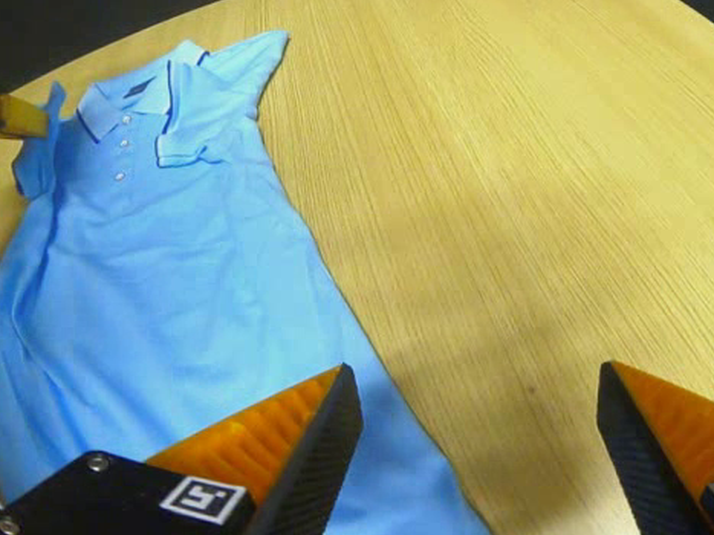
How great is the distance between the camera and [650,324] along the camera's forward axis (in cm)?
22.2

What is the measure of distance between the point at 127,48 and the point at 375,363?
0.580 meters

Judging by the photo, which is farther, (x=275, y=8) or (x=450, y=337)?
(x=275, y=8)

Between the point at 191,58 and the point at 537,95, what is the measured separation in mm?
361

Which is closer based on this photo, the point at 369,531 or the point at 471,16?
the point at 369,531

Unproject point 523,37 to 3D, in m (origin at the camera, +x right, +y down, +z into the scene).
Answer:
(0.142, -0.229, 0.368)

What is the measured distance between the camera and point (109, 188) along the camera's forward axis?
0.392 metres

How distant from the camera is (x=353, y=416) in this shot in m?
0.154

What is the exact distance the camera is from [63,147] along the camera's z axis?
44.8 centimetres

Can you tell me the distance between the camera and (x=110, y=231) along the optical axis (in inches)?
14.17

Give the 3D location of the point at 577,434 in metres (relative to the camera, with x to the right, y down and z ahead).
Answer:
(0.098, 0.097, 0.208)

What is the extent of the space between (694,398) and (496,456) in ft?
0.415

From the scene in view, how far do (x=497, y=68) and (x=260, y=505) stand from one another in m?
0.380

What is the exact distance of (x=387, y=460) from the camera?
225 millimetres

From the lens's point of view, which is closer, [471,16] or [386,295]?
[386,295]

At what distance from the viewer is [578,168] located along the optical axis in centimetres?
28.3

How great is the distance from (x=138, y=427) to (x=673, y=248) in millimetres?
336

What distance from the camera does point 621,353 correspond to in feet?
0.723

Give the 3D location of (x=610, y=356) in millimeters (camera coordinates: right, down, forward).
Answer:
(124, 57, 222)

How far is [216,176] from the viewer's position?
14.09 inches

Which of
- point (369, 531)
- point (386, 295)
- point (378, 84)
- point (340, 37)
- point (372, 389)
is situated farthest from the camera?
point (340, 37)

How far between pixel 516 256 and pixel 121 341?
0.258m

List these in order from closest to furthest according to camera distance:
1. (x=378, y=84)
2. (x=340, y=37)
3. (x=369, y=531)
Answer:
(x=369, y=531) < (x=378, y=84) < (x=340, y=37)
